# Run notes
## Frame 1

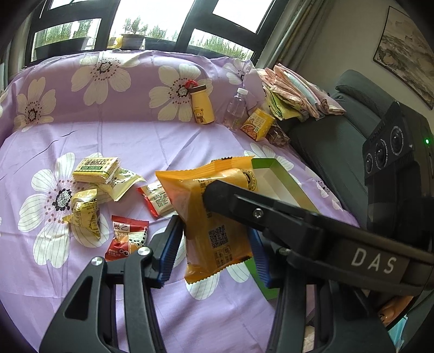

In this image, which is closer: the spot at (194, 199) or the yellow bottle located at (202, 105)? The closer one is the spot at (194, 199).
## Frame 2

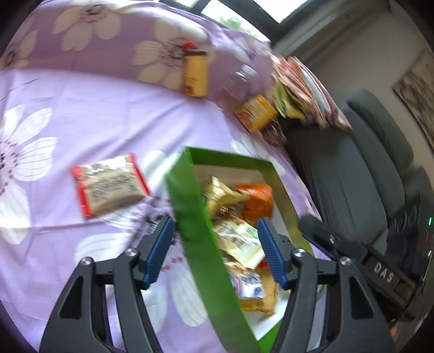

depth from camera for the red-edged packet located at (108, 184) About 17.3 cm from the camera.
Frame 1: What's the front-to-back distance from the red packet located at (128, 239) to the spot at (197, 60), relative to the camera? The spot at (197, 60) is 35.2 cm farther back.
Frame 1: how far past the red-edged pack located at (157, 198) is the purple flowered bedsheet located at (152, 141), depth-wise 12.1 cm more distance.
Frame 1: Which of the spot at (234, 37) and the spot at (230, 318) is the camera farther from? That would be the spot at (234, 37).
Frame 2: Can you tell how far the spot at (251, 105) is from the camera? I'd estimate 49.7 cm.
